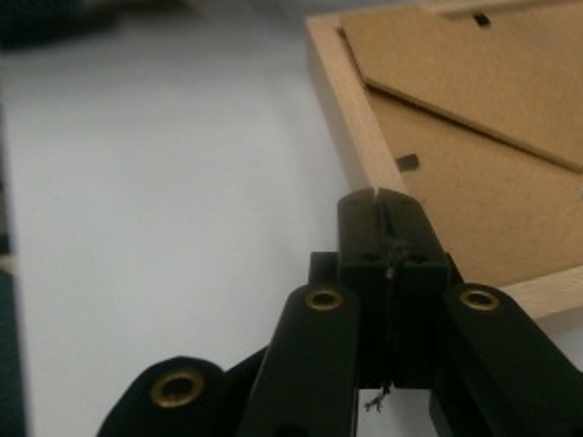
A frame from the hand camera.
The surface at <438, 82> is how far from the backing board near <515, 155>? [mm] about 31 mm
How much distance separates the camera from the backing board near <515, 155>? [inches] about 4.4 in
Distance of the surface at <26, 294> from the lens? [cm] about 14.2 cm
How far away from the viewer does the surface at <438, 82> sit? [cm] about 12.5 cm
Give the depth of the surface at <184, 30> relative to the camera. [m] about 0.210 m
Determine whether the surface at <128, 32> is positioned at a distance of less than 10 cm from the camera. nope
